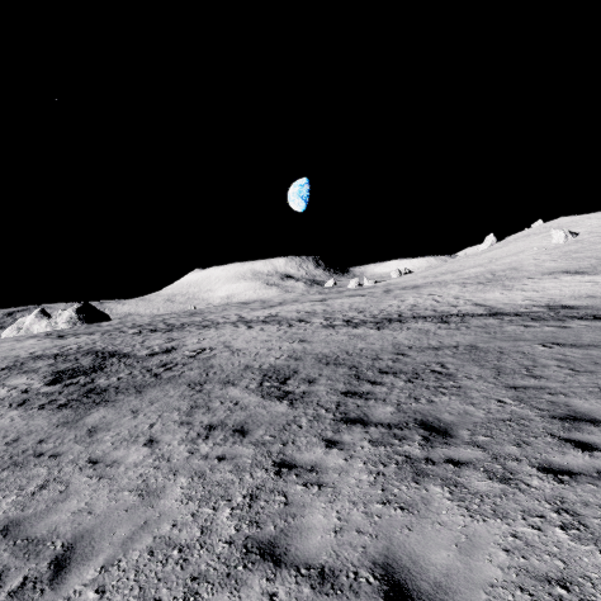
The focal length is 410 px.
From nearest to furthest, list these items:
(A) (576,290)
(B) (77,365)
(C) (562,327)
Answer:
(C) (562,327) → (B) (77,365) → (A) (576,290)

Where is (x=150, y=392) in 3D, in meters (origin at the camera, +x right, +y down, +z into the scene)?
(-4.96, 3.04, 14.45)

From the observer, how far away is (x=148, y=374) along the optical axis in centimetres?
1804

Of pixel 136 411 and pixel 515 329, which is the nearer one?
pixel 136 411

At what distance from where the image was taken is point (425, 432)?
7.55 metres

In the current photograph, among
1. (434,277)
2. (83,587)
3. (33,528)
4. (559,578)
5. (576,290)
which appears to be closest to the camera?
(559,578)

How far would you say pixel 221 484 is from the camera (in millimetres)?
6789

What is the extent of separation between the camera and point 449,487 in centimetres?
560

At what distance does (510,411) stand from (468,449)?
77.5 inches

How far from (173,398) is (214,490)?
690 cm

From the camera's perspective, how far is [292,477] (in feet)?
21.8

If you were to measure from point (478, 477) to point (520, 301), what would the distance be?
2481 centimetres

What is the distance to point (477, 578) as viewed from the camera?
3.96m

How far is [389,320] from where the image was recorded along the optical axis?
1061 inches

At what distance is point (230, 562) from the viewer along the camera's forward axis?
486 centimetres

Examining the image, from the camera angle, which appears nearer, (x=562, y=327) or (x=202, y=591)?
(x=202, y=591)

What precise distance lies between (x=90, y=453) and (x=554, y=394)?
9916mm

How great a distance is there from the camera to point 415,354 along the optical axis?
14.7 metres

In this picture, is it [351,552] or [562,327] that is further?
[562,327]

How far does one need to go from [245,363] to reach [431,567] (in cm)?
1393

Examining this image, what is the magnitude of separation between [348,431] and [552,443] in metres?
3.59

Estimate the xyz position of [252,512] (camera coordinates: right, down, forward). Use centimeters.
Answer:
(-61, 284, 581)

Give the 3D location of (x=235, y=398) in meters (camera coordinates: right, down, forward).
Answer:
(-1.79, 2.76, 12.01)
